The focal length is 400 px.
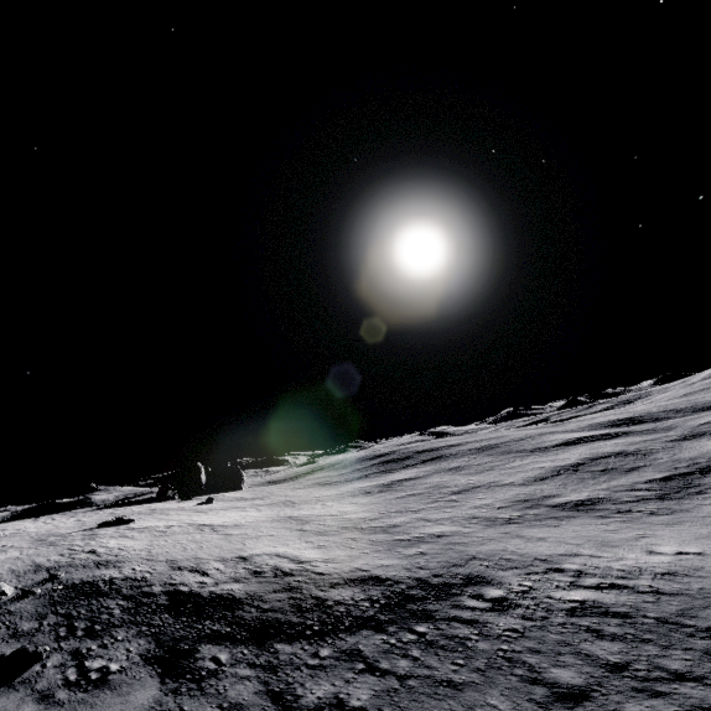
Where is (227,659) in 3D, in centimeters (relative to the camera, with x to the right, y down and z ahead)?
(-541, 1298, 1690)

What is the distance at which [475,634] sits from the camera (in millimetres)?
15674

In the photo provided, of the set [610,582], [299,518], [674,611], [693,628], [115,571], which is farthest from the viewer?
[299,518]

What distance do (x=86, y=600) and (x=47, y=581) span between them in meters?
4.63

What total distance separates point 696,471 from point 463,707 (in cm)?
3242

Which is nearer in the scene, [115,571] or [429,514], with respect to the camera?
[115,571]

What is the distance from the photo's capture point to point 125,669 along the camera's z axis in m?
16.7

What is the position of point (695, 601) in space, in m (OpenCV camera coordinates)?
(12.75, 9.31, 14.71)

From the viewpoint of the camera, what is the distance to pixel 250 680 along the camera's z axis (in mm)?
15321

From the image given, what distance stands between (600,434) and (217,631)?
68.2 meters

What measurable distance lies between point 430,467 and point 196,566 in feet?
180

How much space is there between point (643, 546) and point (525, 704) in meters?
13.2

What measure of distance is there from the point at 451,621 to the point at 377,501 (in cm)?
3369

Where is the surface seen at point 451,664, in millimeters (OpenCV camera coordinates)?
(3458, 11176, 14207)

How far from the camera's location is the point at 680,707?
34.0ft

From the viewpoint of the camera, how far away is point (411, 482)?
62.1m

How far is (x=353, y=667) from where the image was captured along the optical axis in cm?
1516

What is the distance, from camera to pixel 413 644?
52.1 feet

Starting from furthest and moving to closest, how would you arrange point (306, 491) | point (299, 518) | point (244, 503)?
1. point (306, 491)
2. point (244, 503)
3. point (299, 518)

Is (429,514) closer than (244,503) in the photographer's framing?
Yes

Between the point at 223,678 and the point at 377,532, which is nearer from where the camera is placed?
the point at 223,678

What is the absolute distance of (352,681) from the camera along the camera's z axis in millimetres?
14312

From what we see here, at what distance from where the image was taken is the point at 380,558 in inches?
1031
